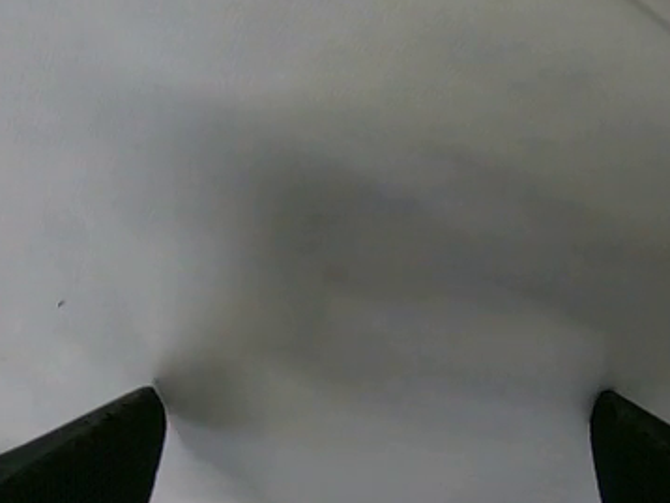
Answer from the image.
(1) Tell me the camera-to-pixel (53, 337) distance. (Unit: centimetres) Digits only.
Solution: 16.1
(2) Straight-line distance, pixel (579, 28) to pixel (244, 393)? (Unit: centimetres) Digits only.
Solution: 10.0
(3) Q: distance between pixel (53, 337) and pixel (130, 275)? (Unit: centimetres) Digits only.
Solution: 2.9
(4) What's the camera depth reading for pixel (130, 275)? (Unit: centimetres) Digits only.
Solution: 14.6
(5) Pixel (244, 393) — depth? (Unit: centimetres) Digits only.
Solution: 16.1
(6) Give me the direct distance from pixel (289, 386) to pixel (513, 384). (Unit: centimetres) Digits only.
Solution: 4.8
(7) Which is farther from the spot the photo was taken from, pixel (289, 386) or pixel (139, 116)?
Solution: pixel (289, 386)
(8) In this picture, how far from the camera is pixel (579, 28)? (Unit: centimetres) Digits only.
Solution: 10.8
